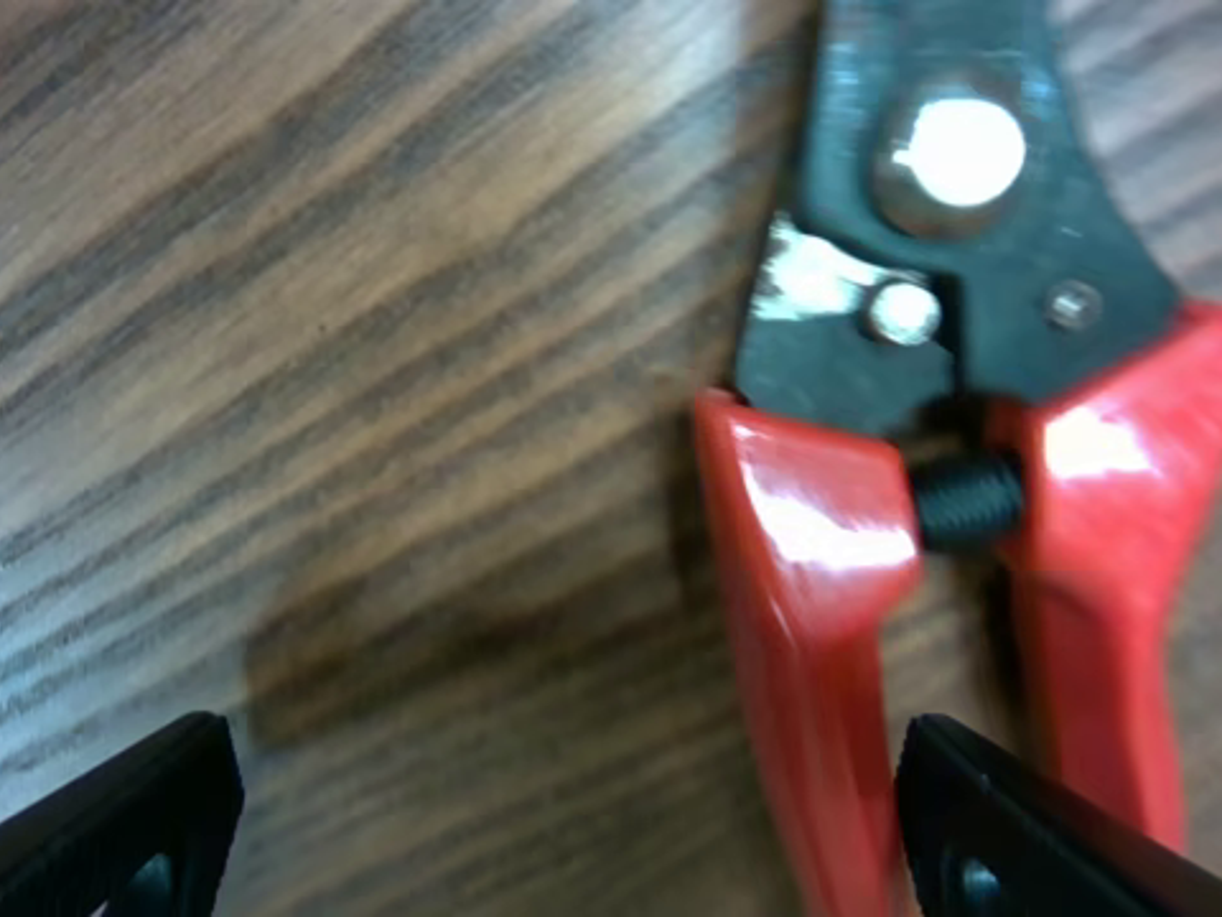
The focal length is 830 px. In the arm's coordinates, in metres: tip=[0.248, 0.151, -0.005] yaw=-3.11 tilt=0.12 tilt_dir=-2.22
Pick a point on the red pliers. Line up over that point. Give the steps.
Red pliers: pixel (966, 284)
Spot straight below the gripper: (560, 704)
Gap right in the image ≈ 0.037 m
Gap up in the image ≈ 0.054 m
Image right, in the arm's axes = (cos(yaw), sin(yaw)) = (cos(-3.11), sin(-3.11)) = (-1.000, -0.032)
Image up, in the arm's axes = (-sin(yaw), cos(yaw)) = (0.032, -1.000)
Move = gap right × image right + gap up × image up = 0.037 × (-1.000, -0.032) + 0.054 × (0.032, -1.000) = (-0.035, -0.055) m
Goal = tip + move = (0.248, 0.151) + (-0.035, -0.055) = (0.213, 0.096) m
Length of the move = √((-0.035)² + (-0.055)²) = 0.065 m
Lined up already (within 0.02 m)? 0.065 ≥ 0.02, so no
